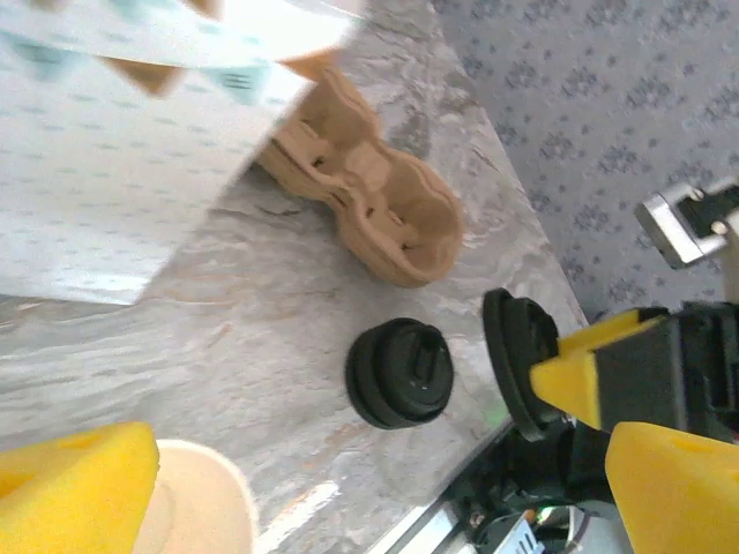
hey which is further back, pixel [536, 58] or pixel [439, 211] pixel [536, 58]
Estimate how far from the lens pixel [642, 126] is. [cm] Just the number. 56.8
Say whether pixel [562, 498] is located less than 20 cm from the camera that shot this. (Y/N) N.
